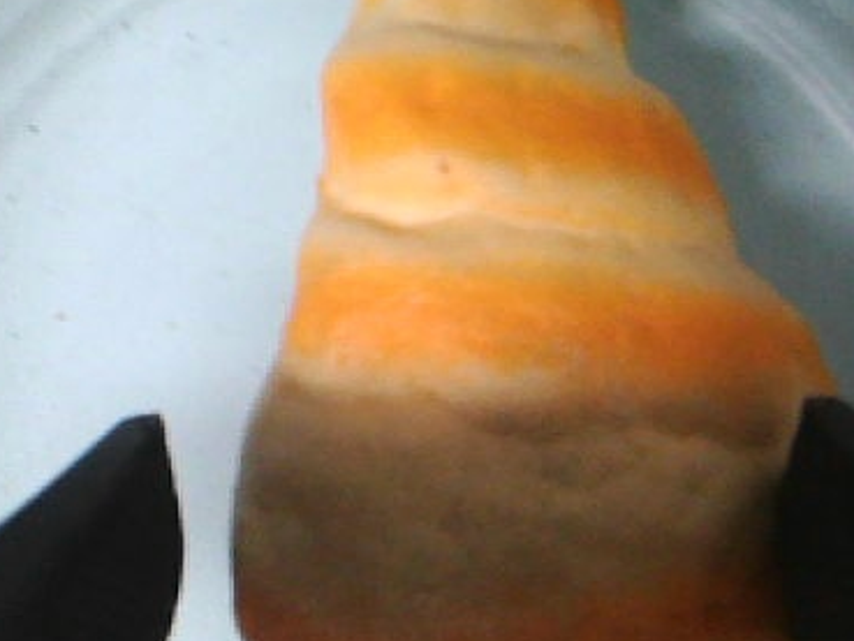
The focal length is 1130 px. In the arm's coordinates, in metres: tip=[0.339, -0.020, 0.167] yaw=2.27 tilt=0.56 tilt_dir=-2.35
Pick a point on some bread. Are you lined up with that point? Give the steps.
Bread: pixel (524, 420)
Spot straight below the gripper: (501, 494)
Gap right in the picture: about 0.003 m
Gap up in the picture: about 0.008 m
Picture right, in the arm's axes = (cos(yaw), sin(yaw)) = (cos(2.27), sin(2.27)) = (-0.644, 0.765)
Picture up, in the arm's axes = (-sin(yaw), cos(yaw)) = (-0.765, -0.644)
Move = gap right * picture right + gap up * picture up = 0.003 * (-0.644, 0.765) + 0.008 * (-0.765, -0.644) = (-0.008, -0.003) m
New position = tip + move = (0.339, -0.020) + (-0.008, -0.003) = (0.331, -0.023) m
Distance to move = sqrt((-0.008)^2 + (-0.003)^2) = 0.009 m
Lined up (within 0.02 m)? 0.009 < 0.02, so yes
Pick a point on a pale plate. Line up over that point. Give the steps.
Pale plate: pixel (31, 165)
Spot straight below the gripper: (501, 494)
Gap right in the picture: about -0.077 m
Gap up in the picture: about 0.049 m
Picture right, in the arm's axes = (cos(yaw), sin(yaw)) = (cos(2.27), sin(2.27)) = (-0.644, 0.765)
Picture up, in the arm's axes = (-sin(yaw), cos(yaw)) = (-0.765, -0.644)
Move = gap right * picture right + gap up * picture up = -0.077 * (-0.644, 0.765) + 0.049 * (-0.765, -0.644) = (0.012, -0.090) m
New position = tip + move = (0.339, -0.020) + (0.012, -0.090) = (0.351, -0.110) m
Distance to move = sqrt(0.012^2 + (-0.090)^2) = 0.091 m
Lined up before moving (within 0.02 m)? 0.091 >= 0.02, so no
